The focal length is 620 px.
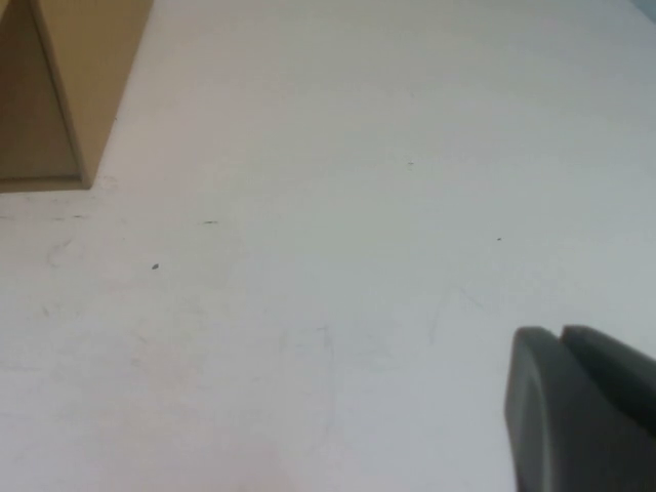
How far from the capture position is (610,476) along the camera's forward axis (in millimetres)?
67

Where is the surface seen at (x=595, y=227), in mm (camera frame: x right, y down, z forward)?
(159, -15, 361)

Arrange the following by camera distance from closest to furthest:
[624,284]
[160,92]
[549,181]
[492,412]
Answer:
[492,412]
[624,284]
[549,181]
[160,92]

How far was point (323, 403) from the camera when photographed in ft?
0.886

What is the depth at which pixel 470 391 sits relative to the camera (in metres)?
0.274

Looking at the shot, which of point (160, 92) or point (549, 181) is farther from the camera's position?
point (160, 92)

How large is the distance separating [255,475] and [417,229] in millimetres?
176

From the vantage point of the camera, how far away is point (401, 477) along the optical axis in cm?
24.3

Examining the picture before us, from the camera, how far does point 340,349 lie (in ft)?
0.961

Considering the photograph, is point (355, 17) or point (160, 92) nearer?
point (160, 92)

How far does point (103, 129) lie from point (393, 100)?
0.711 ft

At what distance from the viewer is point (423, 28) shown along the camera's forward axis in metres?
0.601

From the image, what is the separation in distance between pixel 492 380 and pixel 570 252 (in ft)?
0.351

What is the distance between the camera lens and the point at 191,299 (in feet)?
1.050

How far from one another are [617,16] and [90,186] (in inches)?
20.72

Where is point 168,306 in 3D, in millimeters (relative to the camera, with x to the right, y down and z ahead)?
(-77, 28, 316)

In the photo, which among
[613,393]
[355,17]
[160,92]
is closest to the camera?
[613,393]

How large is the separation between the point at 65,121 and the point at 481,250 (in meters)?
0.253

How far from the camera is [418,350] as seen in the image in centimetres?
29.2

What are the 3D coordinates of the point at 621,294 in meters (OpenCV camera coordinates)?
(0.154, 0.021, 0.319)

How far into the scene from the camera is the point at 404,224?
365 millimetres

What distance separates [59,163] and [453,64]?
1.090ft

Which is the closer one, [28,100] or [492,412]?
[492,412]
